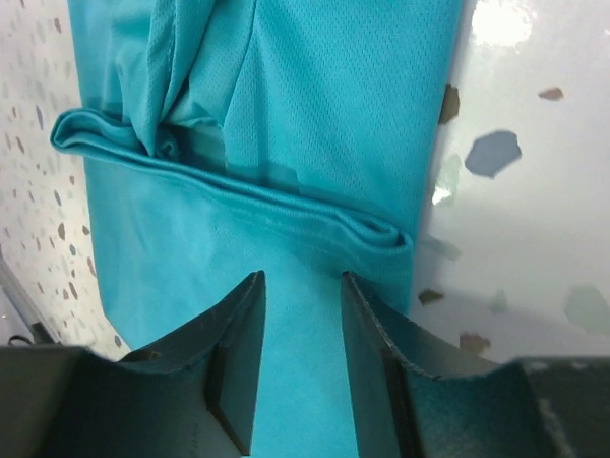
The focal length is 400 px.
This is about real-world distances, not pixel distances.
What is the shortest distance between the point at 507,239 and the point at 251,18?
4.62 inches

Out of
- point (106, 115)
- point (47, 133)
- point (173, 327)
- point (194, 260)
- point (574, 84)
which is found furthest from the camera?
point (47, 133)

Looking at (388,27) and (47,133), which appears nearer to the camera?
(388,27)

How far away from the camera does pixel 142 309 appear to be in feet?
0.946

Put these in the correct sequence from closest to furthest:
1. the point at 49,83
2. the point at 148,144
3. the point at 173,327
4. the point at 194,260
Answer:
the point at 148,144, the point at 194,260, the point at 173,327, the point at 49,83

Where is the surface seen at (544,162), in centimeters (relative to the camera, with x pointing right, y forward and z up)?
(6.4, 10.7, 1.8)

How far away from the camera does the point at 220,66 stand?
0.158 meters

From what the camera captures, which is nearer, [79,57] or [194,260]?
[194,260]

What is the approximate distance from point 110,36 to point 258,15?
11.3 centimetres

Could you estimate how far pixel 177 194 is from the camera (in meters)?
0.212

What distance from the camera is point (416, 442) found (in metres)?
0.060

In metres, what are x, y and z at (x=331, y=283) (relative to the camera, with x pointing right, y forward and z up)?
(0.011, 0.160, -0.022)

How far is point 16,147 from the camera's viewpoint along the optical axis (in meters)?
0.424

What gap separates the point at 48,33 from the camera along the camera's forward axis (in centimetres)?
29.6

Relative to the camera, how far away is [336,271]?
15.7cm

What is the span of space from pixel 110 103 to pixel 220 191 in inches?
4.45

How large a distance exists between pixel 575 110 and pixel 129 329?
31.9cm

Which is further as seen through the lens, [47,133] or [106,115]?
[47,133]

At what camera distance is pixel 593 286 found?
0.106 metres

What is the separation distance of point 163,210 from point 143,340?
128mm

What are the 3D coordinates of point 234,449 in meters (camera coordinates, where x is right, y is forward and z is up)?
(-0.016, 0.090, -0.050)

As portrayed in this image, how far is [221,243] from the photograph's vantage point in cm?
19.8
